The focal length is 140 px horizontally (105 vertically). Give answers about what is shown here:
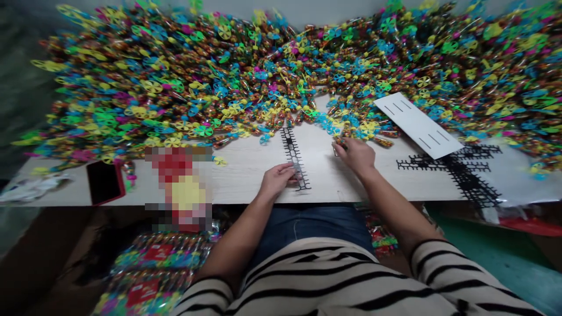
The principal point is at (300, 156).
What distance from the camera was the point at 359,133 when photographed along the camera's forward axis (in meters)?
0.456

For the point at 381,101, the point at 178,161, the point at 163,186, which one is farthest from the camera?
the point at 381,101

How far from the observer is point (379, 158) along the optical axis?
0.439m

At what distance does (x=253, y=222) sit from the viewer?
0.278 meters

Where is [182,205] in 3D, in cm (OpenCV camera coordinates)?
(-33.0, 18.0, 39.1)

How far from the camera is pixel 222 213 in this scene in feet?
2.128

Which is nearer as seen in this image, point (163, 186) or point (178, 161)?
point (178, 161)

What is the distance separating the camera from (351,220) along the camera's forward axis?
0.401 metres

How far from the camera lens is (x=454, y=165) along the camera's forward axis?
43.7cm

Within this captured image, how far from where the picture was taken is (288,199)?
0.378 meters

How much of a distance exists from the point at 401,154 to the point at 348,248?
37.6 centimetres

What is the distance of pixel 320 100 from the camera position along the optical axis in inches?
20.30

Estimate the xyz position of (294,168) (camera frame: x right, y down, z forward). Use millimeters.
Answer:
(-14, 40, 370)

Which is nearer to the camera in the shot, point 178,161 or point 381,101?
point 178,161

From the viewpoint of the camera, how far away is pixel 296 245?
29.0cm

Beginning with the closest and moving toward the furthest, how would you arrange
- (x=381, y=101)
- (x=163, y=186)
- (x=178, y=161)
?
(x=178, y=161) → (x=163, y=186) → (x=381, y=101)

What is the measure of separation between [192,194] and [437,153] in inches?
29.03

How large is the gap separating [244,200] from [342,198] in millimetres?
273

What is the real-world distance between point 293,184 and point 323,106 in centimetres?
37.4

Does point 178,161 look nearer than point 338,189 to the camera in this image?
Yes

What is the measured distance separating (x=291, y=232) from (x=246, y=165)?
26.2 centimetres

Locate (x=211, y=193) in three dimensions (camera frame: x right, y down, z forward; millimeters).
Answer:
(-267, 149, 421)

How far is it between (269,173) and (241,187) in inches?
5.19
